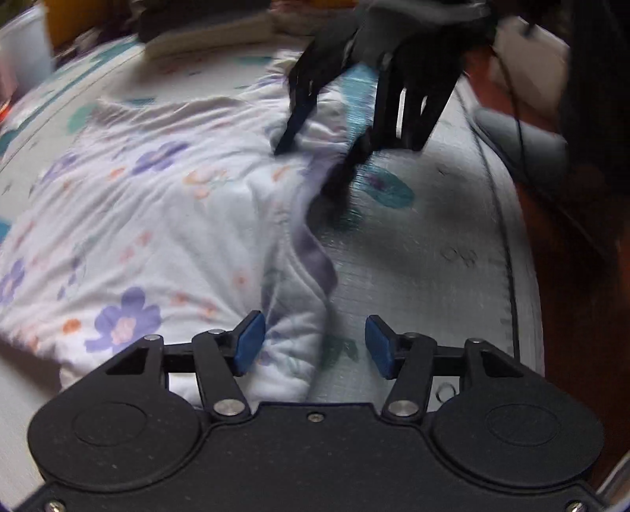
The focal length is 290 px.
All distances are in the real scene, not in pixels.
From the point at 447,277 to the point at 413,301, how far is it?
0.104 ft

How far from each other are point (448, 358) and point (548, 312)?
14.2 cm

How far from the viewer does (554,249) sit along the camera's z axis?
193 millimetres

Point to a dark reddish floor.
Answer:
[570,315]

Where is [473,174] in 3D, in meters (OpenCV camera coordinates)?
(0.147, -0.075, 0.238)

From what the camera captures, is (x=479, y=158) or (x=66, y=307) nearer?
(x=66, y=307)

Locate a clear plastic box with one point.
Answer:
(23, 51)

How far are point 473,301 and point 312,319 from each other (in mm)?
105

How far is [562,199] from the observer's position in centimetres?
21.3

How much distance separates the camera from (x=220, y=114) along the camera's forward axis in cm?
27.1

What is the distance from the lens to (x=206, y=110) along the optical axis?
0.904 feet

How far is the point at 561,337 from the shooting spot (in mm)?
148

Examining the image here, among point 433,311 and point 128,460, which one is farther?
point 433,311

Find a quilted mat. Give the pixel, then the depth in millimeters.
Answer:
(425, 252), 187 millimeters

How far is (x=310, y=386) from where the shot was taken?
0.14m

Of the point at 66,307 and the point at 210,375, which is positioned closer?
the point at 210,375

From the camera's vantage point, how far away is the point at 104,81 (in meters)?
0.43

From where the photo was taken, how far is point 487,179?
236 mm

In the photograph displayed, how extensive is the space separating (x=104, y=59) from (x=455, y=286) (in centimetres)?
104.2

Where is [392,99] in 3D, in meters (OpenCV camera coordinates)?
(0.045, -0.090, 0.150)
